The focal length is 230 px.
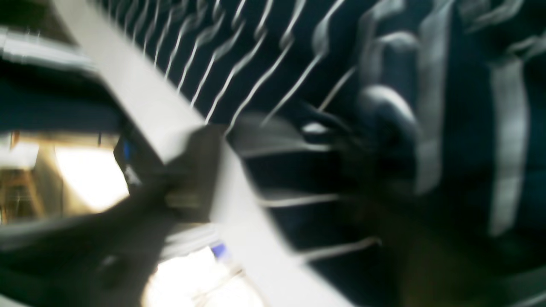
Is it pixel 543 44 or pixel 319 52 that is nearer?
pixel 543 44

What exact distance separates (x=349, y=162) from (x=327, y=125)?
3.5 centimetres

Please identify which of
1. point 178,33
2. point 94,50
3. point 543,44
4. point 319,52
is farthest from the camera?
point 94,50

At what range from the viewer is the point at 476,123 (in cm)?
13.1

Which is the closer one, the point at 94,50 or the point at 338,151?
the point at 338,151

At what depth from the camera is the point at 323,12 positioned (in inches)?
6.81

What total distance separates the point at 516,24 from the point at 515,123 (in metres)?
0.053

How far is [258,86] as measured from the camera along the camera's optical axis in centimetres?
20.3

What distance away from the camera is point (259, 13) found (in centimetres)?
20.1

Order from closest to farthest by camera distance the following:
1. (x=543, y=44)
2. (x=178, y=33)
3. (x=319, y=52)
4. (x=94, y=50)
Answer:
1. (x=543, y=44)
2. (x=319, y=52)
3. (x=178, y=33)
4. (x=94, y=50)

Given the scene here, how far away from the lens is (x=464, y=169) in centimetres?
12.5

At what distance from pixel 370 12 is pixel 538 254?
17.0 centimetres

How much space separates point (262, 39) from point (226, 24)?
0.152 ft

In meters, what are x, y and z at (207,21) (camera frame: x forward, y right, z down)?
(0.230, -0.065, -0.130)

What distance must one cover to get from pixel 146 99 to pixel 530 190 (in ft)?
1.131

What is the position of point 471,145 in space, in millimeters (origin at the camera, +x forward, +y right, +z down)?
(132, 113, -5)

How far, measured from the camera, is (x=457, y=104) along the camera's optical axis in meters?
0.135

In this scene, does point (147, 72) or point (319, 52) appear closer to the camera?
point (319, 52)

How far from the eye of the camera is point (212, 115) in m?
0.230

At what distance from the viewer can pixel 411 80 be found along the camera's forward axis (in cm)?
14.6

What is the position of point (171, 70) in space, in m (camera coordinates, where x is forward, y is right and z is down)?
(0.259, -0.113, -0.093)

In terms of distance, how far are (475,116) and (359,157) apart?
0.224 ft

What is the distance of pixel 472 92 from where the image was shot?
13.2 centimetres
